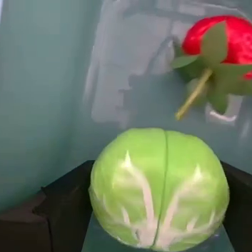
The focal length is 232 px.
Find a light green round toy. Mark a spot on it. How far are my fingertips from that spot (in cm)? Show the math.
Where the fingertips would meet: pixel (152, 169), depth ≈ 10.9 cm
Light green round toy: pixel (158, 187), depth ≈ 7.4 cm
Ahead = object depth - fingertip depth = 7.4 - 10.9 = -3.5 cm
Right of the fingertips ≈ -0.1 cm
Down from the fingertips ≈ 0.0 cm
Straight-line distance = √(ahead² + right² + down²) = √((-3.5)² + (-0.1)² + 0.0²) = 3.5 cm
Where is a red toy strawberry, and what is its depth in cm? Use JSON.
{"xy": [225, 43], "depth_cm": 9.9}
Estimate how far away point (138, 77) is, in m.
0.120
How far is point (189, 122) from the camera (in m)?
0.122
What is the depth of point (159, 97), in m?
0.121
